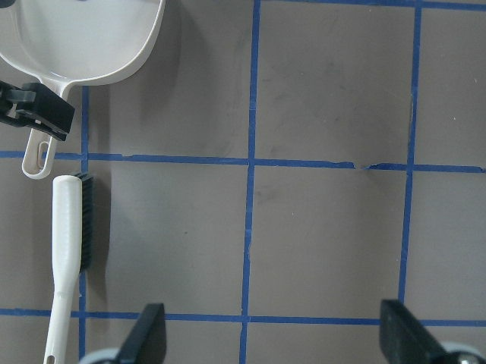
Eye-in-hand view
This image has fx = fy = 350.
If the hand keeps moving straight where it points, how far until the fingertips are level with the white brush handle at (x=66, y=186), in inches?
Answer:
about 12 in
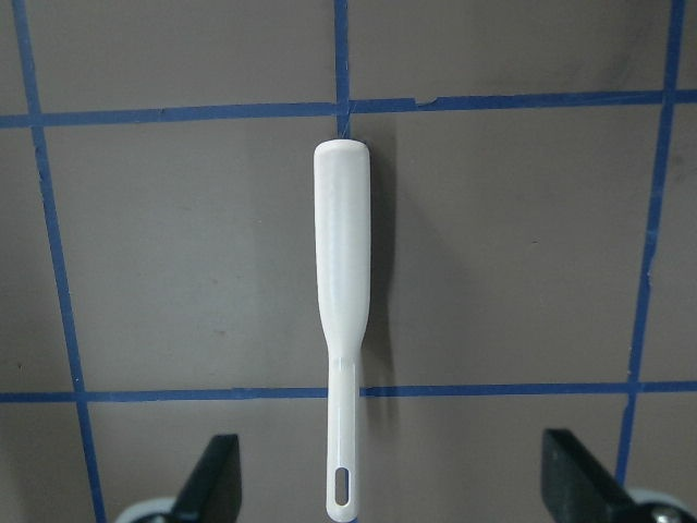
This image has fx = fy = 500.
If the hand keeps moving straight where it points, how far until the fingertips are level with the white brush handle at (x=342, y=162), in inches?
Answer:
about 7 in
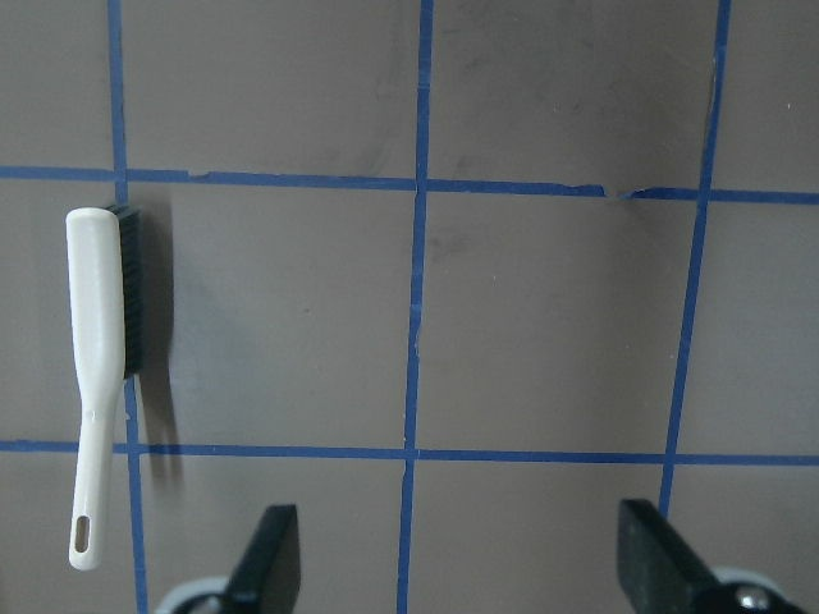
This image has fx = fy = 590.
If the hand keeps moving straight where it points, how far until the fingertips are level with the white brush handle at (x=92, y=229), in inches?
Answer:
about 11 in
